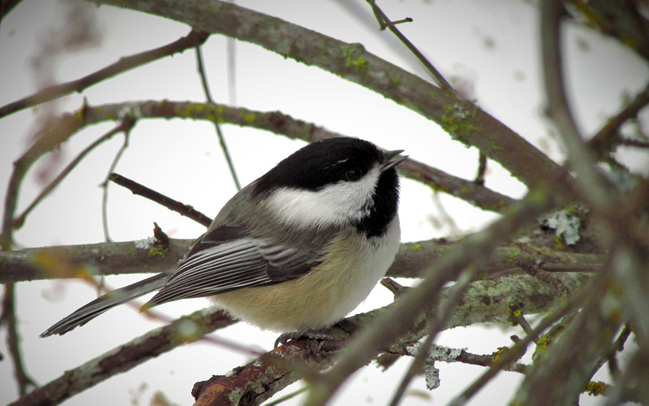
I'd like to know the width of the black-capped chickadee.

5.3cm, roughly.

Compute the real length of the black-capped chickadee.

I'd say 12.5cm.

